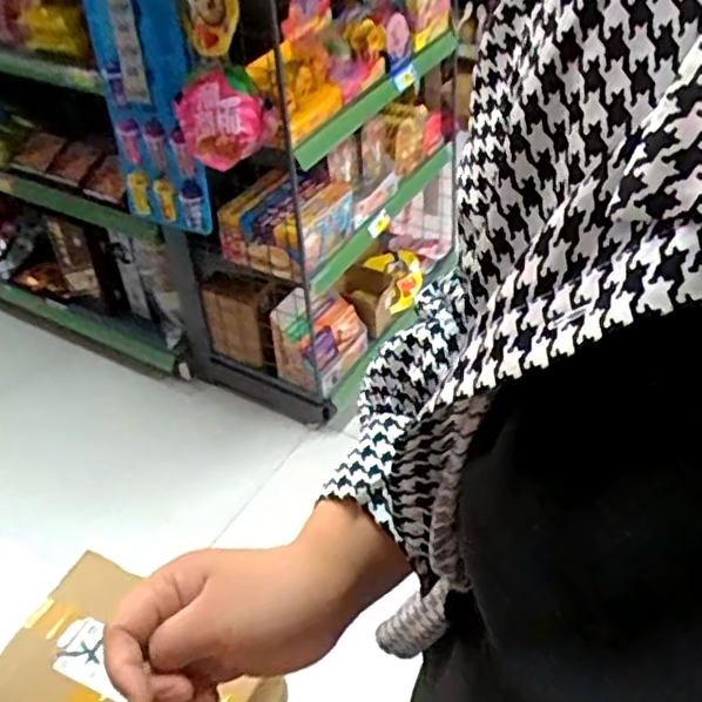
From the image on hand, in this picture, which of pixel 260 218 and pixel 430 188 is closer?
pixel 260 218

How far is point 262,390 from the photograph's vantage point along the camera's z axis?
71.09 inches

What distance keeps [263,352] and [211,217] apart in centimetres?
38.8

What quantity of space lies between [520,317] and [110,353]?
1.841m

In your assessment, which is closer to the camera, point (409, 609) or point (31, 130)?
point (409, 609)

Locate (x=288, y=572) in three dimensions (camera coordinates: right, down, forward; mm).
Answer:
(-32, 113, 376)

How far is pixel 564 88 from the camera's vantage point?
0.241 m

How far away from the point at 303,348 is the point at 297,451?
0.846 feet

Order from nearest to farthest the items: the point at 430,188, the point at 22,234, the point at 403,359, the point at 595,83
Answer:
the point at 595,83 → the point at 403,359 → the point at 430,188 → the point at 22,234

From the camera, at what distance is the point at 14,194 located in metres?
1.976

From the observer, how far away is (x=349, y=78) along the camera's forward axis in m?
1.433

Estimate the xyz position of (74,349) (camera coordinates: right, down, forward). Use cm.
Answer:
(-77.3, -0.5, 205.7)

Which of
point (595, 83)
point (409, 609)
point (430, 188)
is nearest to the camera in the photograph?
point (595, 83)

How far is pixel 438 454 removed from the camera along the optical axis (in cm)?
33.6

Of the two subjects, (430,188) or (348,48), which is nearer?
(348,48)

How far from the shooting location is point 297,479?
1729 millimetres

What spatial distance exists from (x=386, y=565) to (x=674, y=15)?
0.940 ft

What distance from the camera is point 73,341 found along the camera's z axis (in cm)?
201.9

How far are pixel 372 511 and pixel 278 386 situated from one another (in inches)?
55.50

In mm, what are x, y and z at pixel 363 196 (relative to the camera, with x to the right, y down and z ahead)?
(27, -339, 1616)

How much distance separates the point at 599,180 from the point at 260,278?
4.601ft

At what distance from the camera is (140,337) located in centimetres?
191.5

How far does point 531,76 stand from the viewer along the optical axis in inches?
9.90
